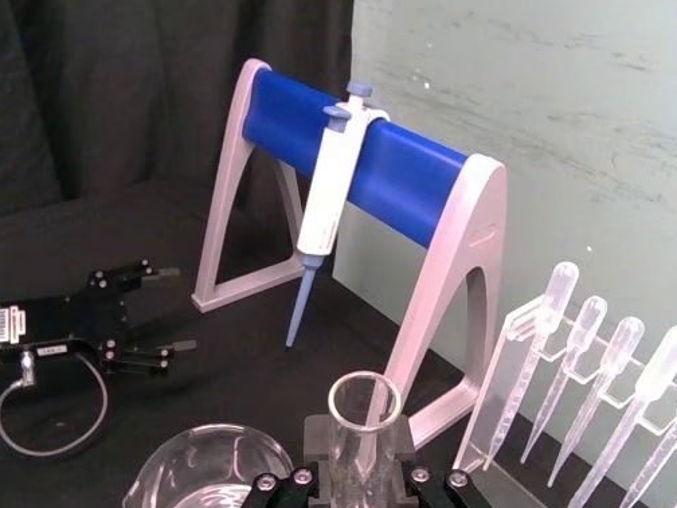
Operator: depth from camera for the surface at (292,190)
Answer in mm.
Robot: I'd say 616 mm.
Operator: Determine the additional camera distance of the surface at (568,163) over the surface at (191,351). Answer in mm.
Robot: Close to 160 mm.
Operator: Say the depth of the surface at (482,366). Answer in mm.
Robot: The surface at (482,366) sits about 493 mm away.
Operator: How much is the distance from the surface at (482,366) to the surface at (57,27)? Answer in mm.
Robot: Around 680 mm.
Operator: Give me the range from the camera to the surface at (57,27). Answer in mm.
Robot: The surface at (57,27) sits about 691 mm away.
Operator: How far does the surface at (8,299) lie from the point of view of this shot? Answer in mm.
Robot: Roughly 605 mm from the viewpoint.
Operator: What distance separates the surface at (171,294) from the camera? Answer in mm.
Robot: The depth is 632 mm.
